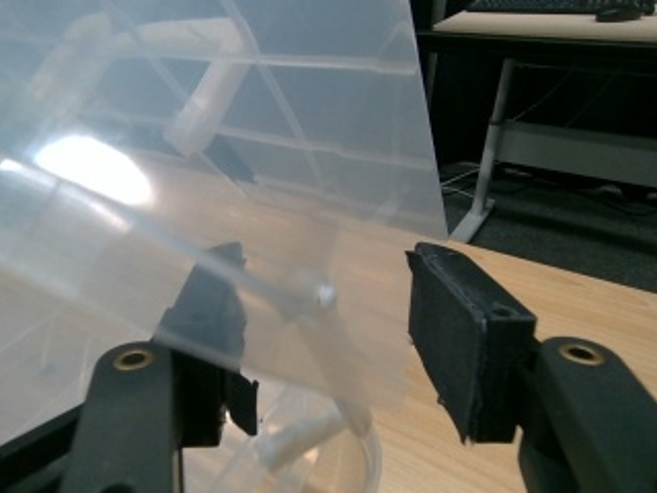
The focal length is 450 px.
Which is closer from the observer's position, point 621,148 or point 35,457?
point 35,457

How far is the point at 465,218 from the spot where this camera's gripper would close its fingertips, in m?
1.70

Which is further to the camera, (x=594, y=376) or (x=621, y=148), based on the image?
(x=621, y=148)

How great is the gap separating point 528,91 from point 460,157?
1.463 feet

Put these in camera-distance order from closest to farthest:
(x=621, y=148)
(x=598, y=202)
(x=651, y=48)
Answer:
(x=651, y=48), (x=621, y=148), (x=598, y=202)

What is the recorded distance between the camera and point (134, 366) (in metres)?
0.07

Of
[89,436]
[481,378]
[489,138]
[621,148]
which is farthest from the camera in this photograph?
[489,138]

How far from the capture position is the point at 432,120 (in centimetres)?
205.7

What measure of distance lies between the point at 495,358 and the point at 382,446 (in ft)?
0.85

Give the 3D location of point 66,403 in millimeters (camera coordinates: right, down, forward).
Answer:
(-200, 121, 324)

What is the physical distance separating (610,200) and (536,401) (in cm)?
212.8

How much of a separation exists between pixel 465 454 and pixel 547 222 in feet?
5.41

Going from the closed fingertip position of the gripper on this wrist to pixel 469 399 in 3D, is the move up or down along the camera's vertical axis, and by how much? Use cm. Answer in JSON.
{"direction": "down", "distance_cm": 1.9}

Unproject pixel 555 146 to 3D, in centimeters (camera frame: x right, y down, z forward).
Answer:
(75.8, -33.5, 156.3)

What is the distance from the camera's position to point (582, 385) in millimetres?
64

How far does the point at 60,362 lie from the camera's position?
36.0 cm

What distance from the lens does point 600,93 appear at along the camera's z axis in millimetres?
1664

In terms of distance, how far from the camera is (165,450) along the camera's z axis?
0.169ft

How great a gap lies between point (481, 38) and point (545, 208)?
102.9 centimetres

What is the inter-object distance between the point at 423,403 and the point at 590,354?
284 mm

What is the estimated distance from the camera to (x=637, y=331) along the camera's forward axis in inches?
15.68

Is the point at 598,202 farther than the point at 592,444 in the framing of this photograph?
Yes

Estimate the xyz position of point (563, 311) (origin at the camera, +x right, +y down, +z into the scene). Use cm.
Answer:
(21.0, 5.8, 41.8)

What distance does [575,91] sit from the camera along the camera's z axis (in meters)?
1.68

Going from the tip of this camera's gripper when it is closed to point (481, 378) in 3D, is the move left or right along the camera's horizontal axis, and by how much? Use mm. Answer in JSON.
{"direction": "right", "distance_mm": 25}

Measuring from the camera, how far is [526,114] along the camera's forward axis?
1771 millimetres

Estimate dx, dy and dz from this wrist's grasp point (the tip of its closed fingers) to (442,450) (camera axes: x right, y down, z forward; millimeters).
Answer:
(76, 130, 191)
